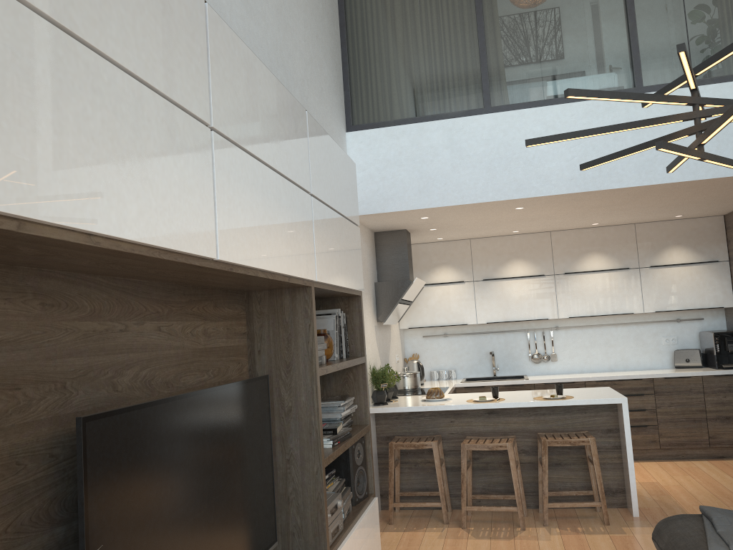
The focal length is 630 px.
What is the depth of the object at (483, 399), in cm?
501.4
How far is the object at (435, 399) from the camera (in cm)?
530.1
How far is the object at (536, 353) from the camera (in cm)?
706.8
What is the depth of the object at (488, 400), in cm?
504.8
